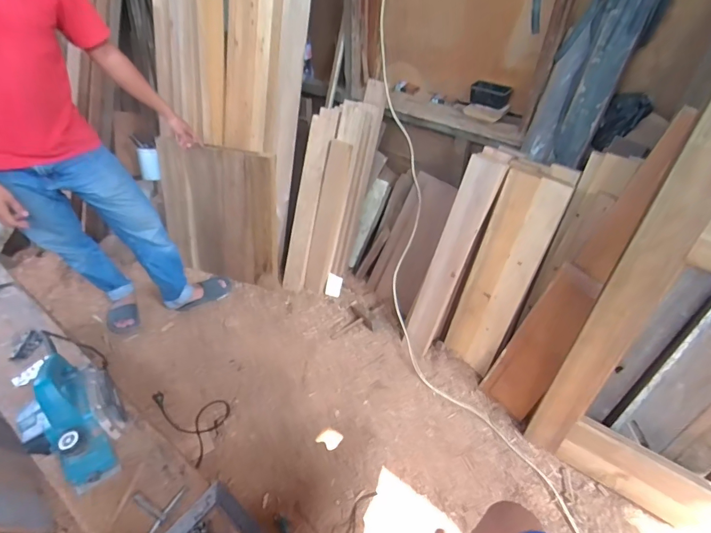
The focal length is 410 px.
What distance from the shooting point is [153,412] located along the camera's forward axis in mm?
1444

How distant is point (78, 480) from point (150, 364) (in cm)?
97.1

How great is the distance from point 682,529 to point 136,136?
2.671 metres

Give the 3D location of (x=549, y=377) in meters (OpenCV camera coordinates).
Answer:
(0.607, 0.346, 1.274)

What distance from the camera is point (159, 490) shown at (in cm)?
70.7

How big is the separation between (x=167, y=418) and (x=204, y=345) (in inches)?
12.88

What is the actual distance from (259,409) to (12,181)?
1.064 m

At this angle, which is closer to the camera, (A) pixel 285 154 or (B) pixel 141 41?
(A) pixel 285 154

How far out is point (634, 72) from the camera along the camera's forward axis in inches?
54.92

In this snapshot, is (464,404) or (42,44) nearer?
(42,44)

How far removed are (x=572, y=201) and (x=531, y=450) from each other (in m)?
0.810

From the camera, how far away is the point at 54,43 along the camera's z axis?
1.160 metres

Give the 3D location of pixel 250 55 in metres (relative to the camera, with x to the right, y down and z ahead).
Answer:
(-0.405, -0.811, 1.567)

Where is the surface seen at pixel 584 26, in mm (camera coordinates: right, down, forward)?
(703, -737, 1250)

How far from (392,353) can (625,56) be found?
122.0cm

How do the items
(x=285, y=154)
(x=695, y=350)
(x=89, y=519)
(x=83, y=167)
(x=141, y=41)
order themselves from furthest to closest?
1. (x=141, y=41)
2. (x=285, y=154)
3. (x=83, y=167)
4. (x=695, y=350)
5. (x=89, y=519)

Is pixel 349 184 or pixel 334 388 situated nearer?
pixel 334 388

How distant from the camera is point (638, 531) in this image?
1169mm

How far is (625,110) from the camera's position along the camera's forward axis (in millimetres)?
1286

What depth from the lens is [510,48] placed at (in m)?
1.458

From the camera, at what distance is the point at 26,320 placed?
1015mm

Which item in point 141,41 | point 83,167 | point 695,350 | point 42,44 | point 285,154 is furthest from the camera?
point 141,41

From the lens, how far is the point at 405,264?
1662 mm
